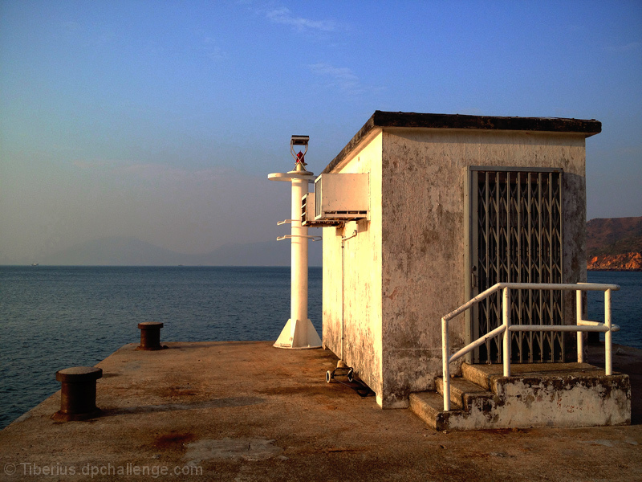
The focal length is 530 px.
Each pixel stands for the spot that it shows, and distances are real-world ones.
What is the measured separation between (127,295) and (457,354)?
245 feet

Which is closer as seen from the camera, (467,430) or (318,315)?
(467,430)

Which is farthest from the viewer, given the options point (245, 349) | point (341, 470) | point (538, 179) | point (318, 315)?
point (318, 315)

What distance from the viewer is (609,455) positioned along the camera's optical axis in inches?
208

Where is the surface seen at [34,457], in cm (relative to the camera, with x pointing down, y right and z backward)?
(215, -285, -526)

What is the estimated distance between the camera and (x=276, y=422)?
6398 millimetres

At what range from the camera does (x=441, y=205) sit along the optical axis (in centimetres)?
723

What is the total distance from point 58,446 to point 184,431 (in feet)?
4.22

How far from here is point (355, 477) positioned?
475cm

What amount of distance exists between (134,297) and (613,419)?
6913cm

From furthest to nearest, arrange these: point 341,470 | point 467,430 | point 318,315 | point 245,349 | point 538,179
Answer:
1. point 318,315
2. point 245,349
3. point 538,179
4. point 467,430
5. point 341,470

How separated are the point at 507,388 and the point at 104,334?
96.7ft

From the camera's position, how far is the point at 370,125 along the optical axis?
707 cm

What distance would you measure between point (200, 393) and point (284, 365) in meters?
2.54

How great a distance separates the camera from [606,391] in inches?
247

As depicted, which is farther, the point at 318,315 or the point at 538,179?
the point at 318,315

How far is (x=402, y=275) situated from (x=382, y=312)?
57 centimetres

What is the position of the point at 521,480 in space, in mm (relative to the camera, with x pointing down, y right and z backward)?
(2123, 1774, -4688)

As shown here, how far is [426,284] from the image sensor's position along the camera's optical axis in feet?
23.5

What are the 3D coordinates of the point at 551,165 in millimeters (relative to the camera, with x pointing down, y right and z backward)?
(-1067, 3246, -7441)

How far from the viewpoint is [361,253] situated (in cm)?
838

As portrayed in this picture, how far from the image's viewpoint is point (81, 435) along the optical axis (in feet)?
19.4

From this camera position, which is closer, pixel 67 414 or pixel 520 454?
pixel 520 454
